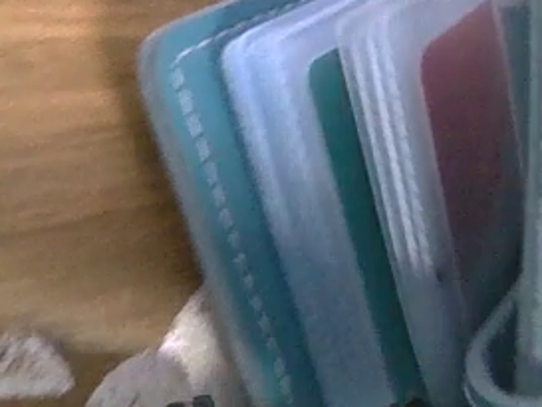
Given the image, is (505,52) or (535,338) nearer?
(535,338)

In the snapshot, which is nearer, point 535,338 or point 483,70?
point 535,338

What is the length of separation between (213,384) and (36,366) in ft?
0.081

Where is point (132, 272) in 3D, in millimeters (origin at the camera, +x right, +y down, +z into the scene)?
(-16, 8, 92)

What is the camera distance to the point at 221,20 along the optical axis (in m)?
0.088

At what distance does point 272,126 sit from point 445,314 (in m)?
0.033

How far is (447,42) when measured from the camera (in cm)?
9.7

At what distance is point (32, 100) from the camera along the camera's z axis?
3.25 inches

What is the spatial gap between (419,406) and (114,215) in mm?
41

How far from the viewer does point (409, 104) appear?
0.093 meters

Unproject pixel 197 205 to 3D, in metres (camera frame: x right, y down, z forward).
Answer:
(-0.008, 0.000, 0.091)

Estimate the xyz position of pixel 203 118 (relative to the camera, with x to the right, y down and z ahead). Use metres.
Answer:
(-0.008, -0.010, 0.087)

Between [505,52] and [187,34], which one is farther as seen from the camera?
[505,52]

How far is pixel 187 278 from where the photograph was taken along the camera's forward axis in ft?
0.320

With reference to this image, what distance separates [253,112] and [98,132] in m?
0.018

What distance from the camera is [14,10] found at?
0.080 metres

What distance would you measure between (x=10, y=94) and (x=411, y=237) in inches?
1.92

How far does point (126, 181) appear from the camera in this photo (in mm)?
91

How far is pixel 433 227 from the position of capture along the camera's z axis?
9.6 cm

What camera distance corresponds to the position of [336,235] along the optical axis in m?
0.095
